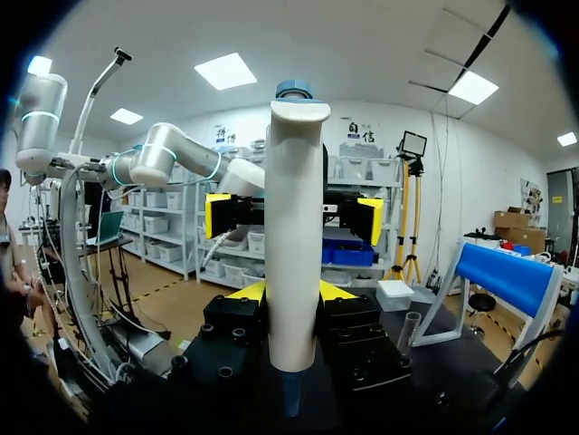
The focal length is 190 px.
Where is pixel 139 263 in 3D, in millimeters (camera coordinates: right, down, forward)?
(-2638, 879, 2401)

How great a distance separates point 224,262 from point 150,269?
4.594 feet

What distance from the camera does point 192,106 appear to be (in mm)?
2460

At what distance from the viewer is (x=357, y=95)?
2.157m

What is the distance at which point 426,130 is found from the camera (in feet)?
6.846

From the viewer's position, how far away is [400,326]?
1.351ft

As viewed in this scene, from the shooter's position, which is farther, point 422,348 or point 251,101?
point 251,101

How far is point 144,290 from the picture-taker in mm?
1635

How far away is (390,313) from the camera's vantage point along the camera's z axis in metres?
0.495

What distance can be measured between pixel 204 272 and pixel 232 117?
2.367 meters

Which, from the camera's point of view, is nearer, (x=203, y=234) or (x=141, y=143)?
(x=203, y=234)

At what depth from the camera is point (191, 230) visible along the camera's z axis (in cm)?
261.2

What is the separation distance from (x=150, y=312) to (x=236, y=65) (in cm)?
273.7

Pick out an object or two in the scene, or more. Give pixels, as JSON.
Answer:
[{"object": "blue cap", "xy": [294, 88]}]

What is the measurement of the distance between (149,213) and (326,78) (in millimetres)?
3617

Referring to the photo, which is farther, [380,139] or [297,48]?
[380,139]

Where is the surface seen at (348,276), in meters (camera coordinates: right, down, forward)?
(0.618, 0.725, 1.992)

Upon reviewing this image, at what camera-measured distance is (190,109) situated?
2544 mm
